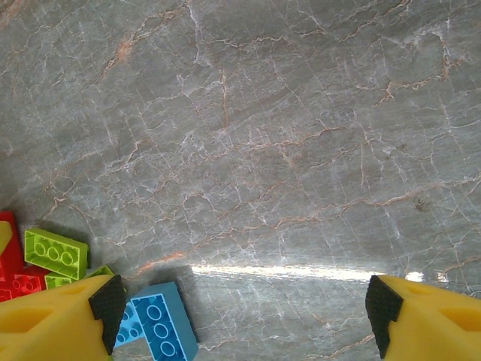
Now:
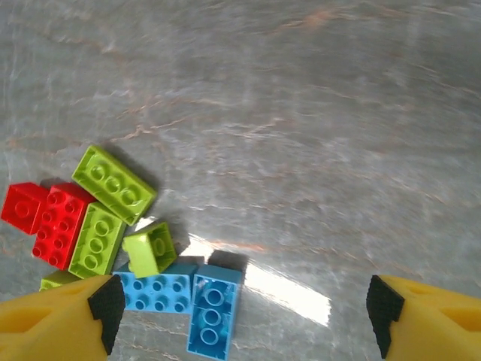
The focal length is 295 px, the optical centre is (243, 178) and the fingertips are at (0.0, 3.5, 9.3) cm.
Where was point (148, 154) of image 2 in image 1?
[71, 217]
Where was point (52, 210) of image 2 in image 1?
[20, 293]
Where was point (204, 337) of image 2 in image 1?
[164, 350]
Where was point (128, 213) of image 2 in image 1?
[74, 270]
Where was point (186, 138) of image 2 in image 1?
[88, 190]
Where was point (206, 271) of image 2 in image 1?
[141, 292]
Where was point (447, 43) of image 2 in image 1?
[224, 12]
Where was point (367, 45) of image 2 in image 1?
[169, 48]
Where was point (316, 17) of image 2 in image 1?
[123, 49]
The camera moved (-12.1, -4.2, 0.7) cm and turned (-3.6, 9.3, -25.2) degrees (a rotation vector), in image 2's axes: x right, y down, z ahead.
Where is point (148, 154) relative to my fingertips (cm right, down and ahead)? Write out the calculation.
In image 1: (71, 217)
Lens distortion: small
With the camera's turn undone = (71, 217) rotated by (3.6, -9.3, 25.2) degrees = (4, 105)
Parallax in x = 4 - 148 = -144 px
Pixels from centre = 4 - 243 = -239 px
Depth = (focal length · move right - pixels from centre · move ahead) / parallax = (295 · (-12.1) - (-239) · 0.7) / (-144) = (-3569.5 - (-167.3)) / (-144) = -3402.2 / (-144) = 23.6 cm
Right of the camera = (x - centre x) · depth / focal length = (148 - 243) · 23.6 / 295 = -7.6 cm
Down from the camera = (y - centre y) · depth / focal length = (154 - 178) · 23.6 / 295 = -1.9 cm
Offset = (right, down, depth) - fingertips = (-7.6, -1.9, 23.6) - (0.0, 3.5, 9.3) = (-7.6, -5.4, 14.3) cm
Is that point where the fingertips would close? no
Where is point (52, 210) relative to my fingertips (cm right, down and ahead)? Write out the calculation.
In image 1: (20, 293)
Lens distortion: small
With the camera's turn undone = (20, 293) rotated by (3.6, -9.3, 25.2) degrees = (-92, 158)
Parallax in x = -92 - 52 = -144 px
Pixels from centre = -92 - 243 = -335 px
Depth = (focal length · move right - pixels from centre · move ahead) / parallax = (295 · (-12.1) - (-335) · 0.7) / (-144) = (-3569.5 - (-234.5)) / (-144) = -3335 / (-144) = 23.2 cm
Right of the camera ≈ -15.2 cm
Down from the camera ≈ 2.6 cm
Offset = (right, down, depth) - fingertips = (-15.2, 2.6, 23.2) - (0.0, 3.5, 9.3) = (-15.2, -0.9, 13.9) cm
Is that point where the fingertips would close? no
